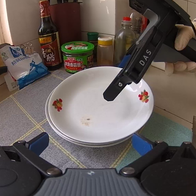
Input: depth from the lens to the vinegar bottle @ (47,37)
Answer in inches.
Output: Around 13.4 inches.
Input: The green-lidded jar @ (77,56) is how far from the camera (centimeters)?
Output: 35.0 centimeters.
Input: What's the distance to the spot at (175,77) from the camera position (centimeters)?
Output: Maybe 39.0 centimeters.
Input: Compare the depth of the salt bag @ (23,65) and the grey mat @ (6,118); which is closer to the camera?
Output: The grey mat.
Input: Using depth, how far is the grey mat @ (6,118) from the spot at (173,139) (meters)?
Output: 0.352 meters or so.
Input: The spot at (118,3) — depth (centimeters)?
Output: Roughly 32.7 centimeters from the viewpoint.
